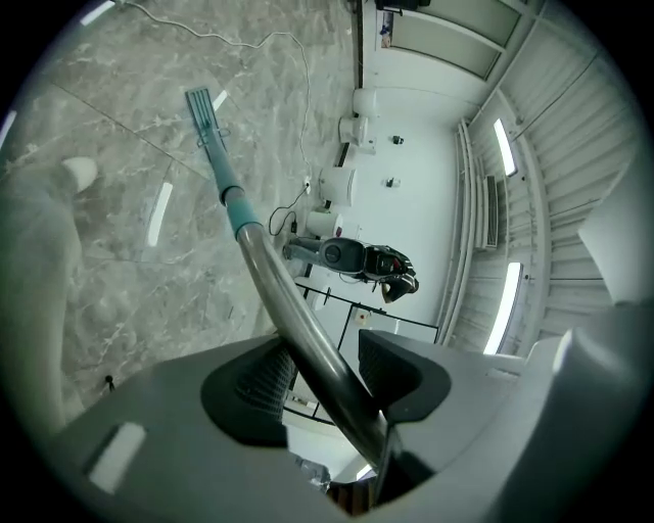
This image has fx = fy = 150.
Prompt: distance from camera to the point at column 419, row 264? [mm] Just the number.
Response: 2491

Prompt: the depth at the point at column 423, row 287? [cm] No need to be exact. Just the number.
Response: 245

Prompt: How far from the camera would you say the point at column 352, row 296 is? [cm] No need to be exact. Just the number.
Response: 265

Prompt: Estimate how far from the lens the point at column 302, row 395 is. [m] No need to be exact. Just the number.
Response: 2.45

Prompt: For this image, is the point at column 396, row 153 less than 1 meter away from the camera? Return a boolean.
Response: false

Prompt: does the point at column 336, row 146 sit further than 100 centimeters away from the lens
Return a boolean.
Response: true

